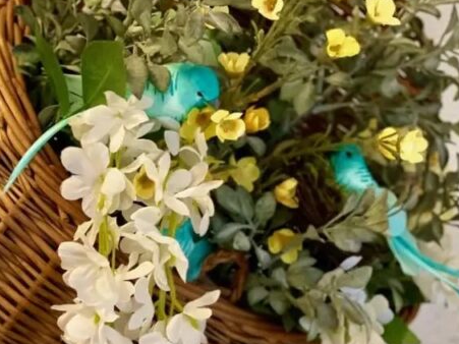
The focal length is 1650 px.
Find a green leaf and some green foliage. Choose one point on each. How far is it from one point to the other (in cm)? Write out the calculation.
Green leaf: pixel (54, 73), depth ≈ 82.4 cm
Green foliage: pixel (294, 56), depth ≈ 84.2 cm
Offset in the image plane ≈ 12.1 cm
Depth offset = 84.2 − 82.4 = 1.8 cm
Distance = √(offset in the image plane² + depth offset²) = √(12.1² + 1.8²) = 12.2 cm
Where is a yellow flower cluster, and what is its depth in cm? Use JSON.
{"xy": [225, 121], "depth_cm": 81.0}
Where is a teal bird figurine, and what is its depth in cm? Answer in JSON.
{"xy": [161, 105], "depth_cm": 82.5}
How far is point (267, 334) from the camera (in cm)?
84.9
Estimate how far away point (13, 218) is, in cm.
82.5
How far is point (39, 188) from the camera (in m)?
0.821
